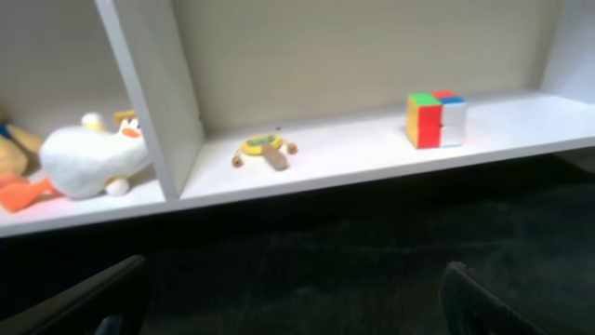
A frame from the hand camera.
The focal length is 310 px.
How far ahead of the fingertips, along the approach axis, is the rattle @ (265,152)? 249 millimetres or so.
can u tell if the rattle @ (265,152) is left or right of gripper Left for the rattle @ (265,152).
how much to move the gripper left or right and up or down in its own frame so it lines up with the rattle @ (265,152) You'd move 41 millimetres left and 76 millimetres down.
